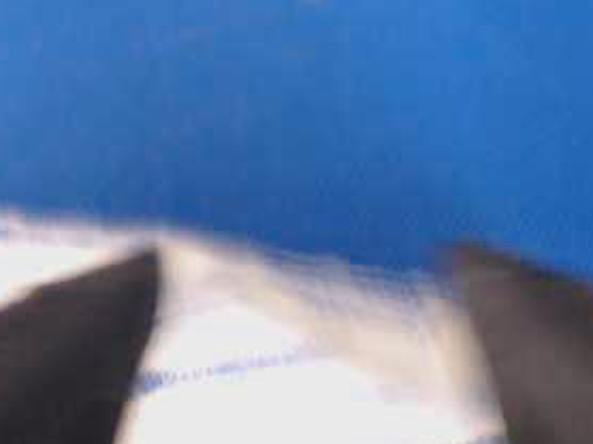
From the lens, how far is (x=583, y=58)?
0.834 feet

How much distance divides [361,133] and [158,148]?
36mm

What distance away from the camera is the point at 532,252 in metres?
0.245

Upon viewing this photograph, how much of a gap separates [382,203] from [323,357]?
0.031m

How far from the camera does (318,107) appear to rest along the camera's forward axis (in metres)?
0.249

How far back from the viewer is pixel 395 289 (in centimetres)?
24.2

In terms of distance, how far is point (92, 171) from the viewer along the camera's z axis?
24.4 cm

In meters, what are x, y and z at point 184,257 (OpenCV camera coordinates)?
(-0.019, 0.006, 0.238)

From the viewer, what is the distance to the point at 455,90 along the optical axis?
0.825ft

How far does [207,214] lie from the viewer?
0.799 ft

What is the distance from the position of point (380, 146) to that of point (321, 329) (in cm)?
3.6

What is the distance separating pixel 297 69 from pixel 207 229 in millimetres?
34

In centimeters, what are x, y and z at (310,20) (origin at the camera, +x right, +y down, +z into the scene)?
(0.3, -3.7, 25.3)

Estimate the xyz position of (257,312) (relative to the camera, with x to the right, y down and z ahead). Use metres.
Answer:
(-0.007, 0.015, 0.235)

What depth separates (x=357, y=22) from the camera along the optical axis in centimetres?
25.3

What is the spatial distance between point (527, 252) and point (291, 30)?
0.059 metres

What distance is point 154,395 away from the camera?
0.759ft
